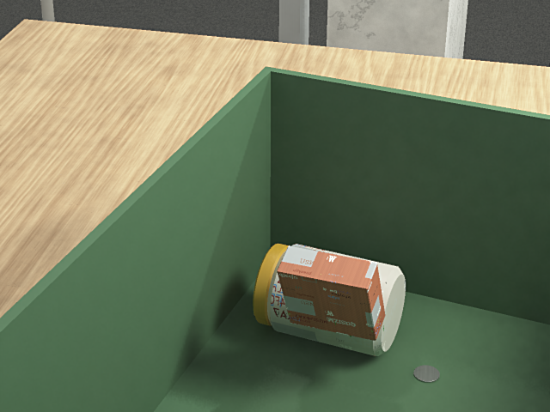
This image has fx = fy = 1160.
point x=54, y=118 to point x=510, y=366 depth separation (centimeters)	44.9
the coin at x=426, y=373 vs point x=264, y=8 nearer camera	coin at x=426, y=373
the box at x=332, y=293 range from camera (centimeters)	98.2
point x=334, y=244 observed depth (centimeters)	118.5
depth at point x=471, y=290 (centimeters)	114.7
point x=152, y=325 observed depth (centimeters)	97.8
